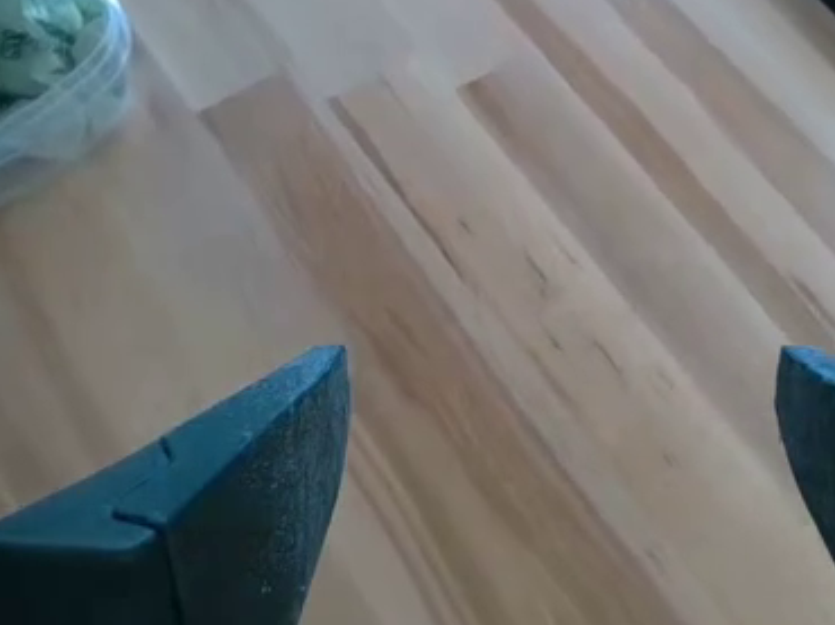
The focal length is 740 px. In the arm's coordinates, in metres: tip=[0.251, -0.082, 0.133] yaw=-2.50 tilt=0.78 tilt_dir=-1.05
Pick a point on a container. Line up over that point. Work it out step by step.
Container: pixel (37, 141)
Spot straight below the gripper: (482, 480)
Offset right in the picture ≈ -0.147 m
Offset up in the picture ≈ 0.095 m
Picture right, in the arm's axes = (cos(yaw), sin(yaw)) = (cos(-2.50), sin(-2.50)) = (-0.801, -0.598)
Picture up, in the arm's axes = (-sin(yaw), cos(yaw)) = (0.598, -0.801)
Move = offset right · picture right + offset up · picture up = -0.147 · (-0.801, -0.598) + 0.095 · (0.598, -0.801) = (0.175, 0.012) m
Goal = tip + move = (0.251, -0.082) + (0.175, 0.012) = (0.426, -0.070) m
Distance to move = √(0.175² + 0.012²) = 0.175 m
Lined up before the move (within 0.02 m)? 0.175 ≥ 0.02, so no
